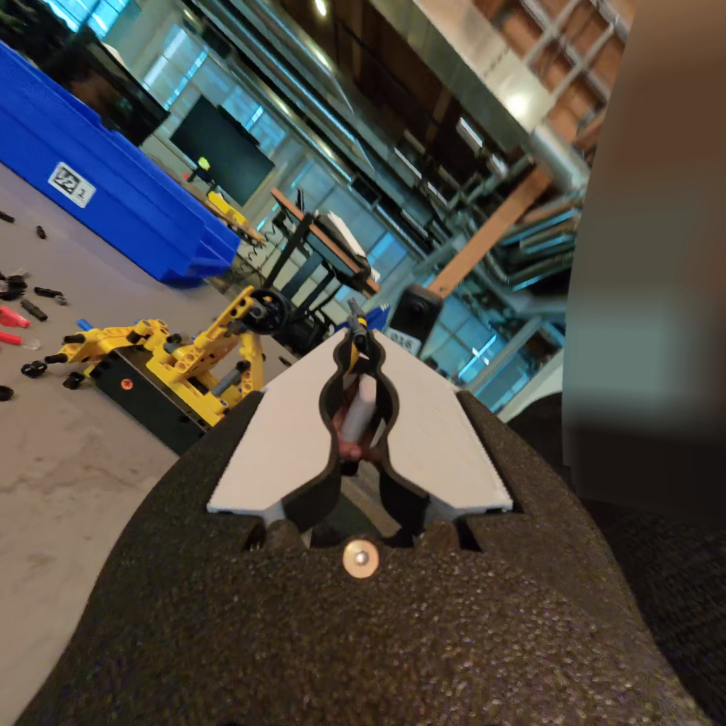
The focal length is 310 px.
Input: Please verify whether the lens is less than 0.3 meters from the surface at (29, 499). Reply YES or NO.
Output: YES
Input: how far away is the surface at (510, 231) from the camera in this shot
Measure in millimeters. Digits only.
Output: 2973
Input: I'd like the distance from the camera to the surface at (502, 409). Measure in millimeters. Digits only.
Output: 2980
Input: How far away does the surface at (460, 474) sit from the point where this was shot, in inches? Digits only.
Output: 2.8
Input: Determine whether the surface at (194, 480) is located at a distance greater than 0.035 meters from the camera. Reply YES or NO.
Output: YES
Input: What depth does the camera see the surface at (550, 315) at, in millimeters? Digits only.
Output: 3598
